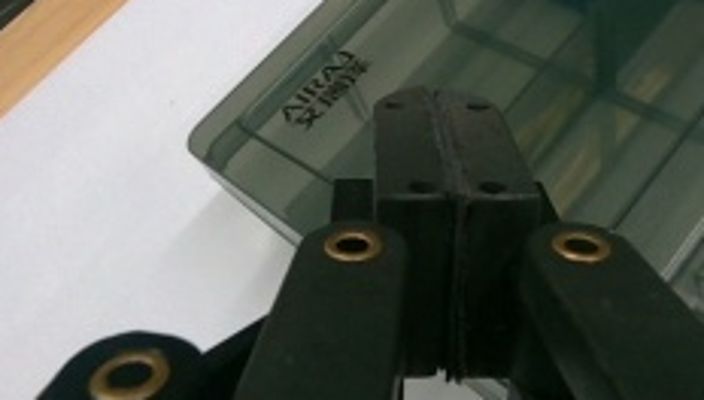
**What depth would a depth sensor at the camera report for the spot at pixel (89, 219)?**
I'd estimate 251mm.

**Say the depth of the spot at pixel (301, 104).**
It's 204mm away.

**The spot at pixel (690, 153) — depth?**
Roughly 182mm.

